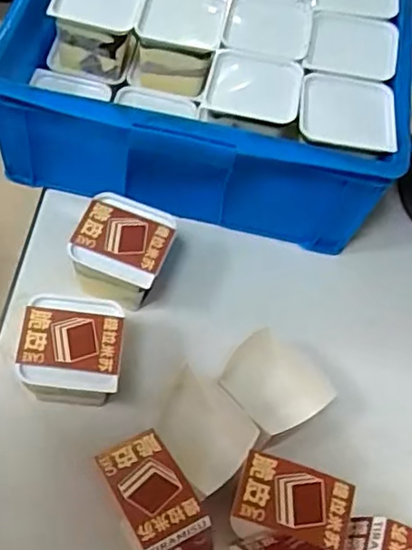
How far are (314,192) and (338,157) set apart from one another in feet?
0.16

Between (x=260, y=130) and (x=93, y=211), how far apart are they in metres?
0.19

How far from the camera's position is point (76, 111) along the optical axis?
601 millimetres

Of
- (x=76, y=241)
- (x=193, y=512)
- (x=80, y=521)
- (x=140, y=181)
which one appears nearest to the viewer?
(x=193, y=512)

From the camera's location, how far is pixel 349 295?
709 mm

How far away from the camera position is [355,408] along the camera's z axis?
2.145 ft

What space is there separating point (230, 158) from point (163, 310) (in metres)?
0.18

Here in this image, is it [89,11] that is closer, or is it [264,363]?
[264,363]

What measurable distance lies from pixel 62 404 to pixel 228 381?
6.80 inches

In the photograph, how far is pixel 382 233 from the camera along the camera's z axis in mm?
771

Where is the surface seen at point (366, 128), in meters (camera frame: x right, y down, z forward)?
(0.154, -0.142, 0.642)

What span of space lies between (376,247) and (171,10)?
14.37 inches

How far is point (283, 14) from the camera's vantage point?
768mm

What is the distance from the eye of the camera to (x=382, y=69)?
0.69 meters

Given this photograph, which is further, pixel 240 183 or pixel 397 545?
pixel 240 183

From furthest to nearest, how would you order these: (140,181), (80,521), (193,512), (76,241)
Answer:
(140,181) > (76,241) > (80,521) > (193,512)

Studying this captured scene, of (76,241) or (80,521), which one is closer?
(80,521)

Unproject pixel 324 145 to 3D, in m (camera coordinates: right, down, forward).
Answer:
(0.112, -0.124, 0.628)

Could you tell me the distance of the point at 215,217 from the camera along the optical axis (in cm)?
72.7

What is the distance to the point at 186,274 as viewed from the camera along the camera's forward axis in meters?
0.70

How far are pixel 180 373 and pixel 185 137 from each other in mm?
235

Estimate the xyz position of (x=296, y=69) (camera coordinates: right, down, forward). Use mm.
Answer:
(89, -210, 668)

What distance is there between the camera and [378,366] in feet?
2.22
